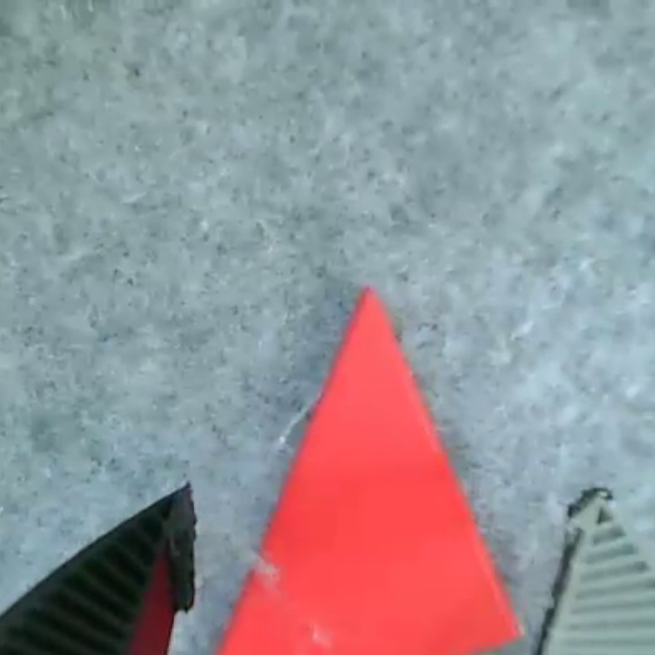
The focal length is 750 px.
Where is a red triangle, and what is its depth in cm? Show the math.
Position in the image: (376, 588)
Edge pixels: (274, 511), (508, 605)
Size in the image = √((508 - 274)² + (605 - 511)²) = 252 px
Actual size ≈ 4.5 cm
Distance from the camera = focal length · actual size / size in the image = 750 · 4.5 / 252 = 13.4 cm
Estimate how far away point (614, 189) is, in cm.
12.3
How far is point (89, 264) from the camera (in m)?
0.138
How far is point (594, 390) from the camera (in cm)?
13.1
